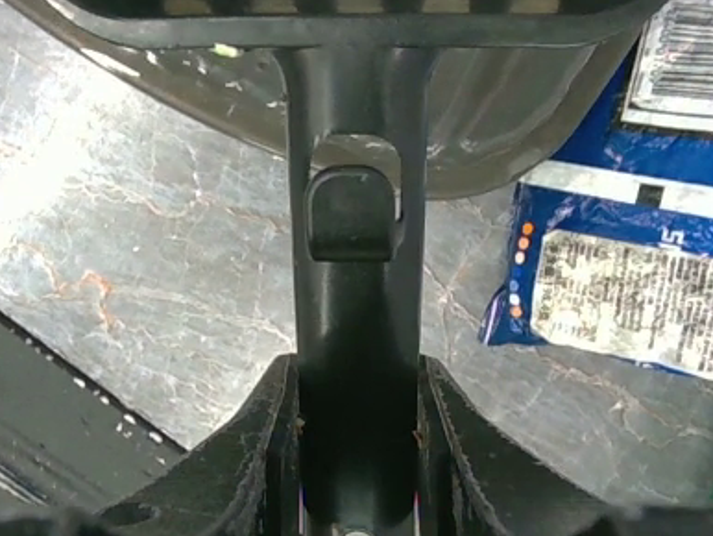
<question>Give me the range from the camera to the point at (573, 241).
1. 296 mm
2. 140 mm</question>
<answer>1. 296 mm</answer>
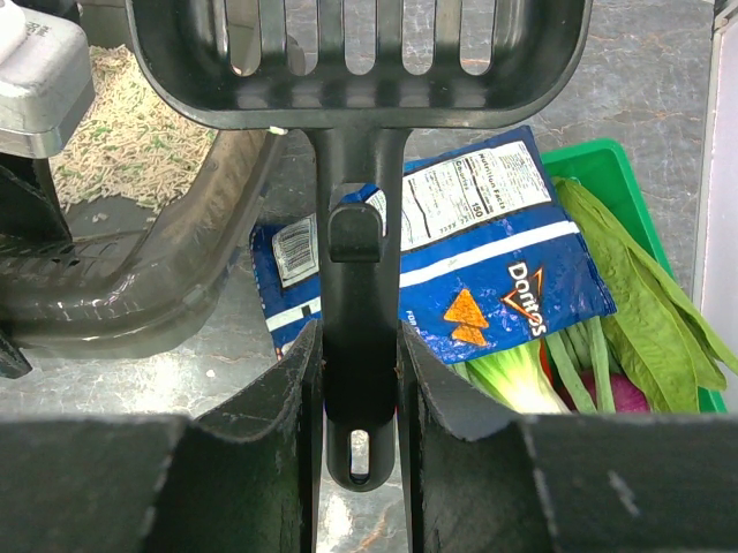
<question>Give me the range from the camera to the point at (360, 39).
1. 489 mm
2. 72 mm
3. 258 mm
4. 136 mm</question>
<answer>1. 489 mm</answer>
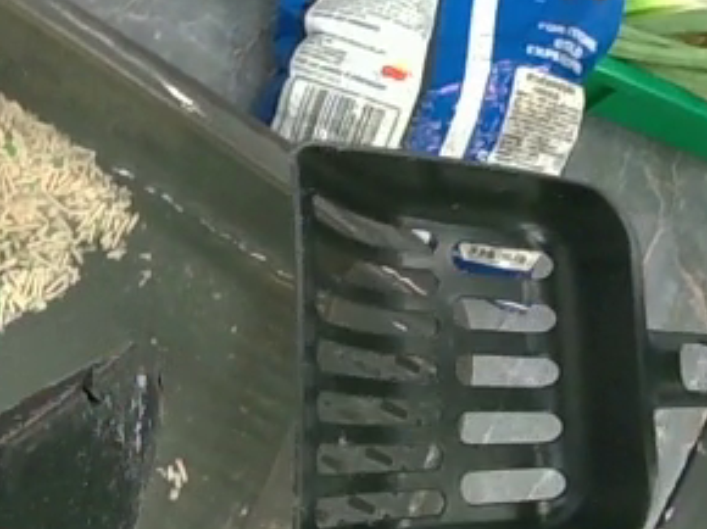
<question>Give me the range from the camera to the point at (554, 288).
1. 187 mm
2. 85 mm
3. 277 mm
4. 126 mm</question>
<answer>3. 277 mm</answer>
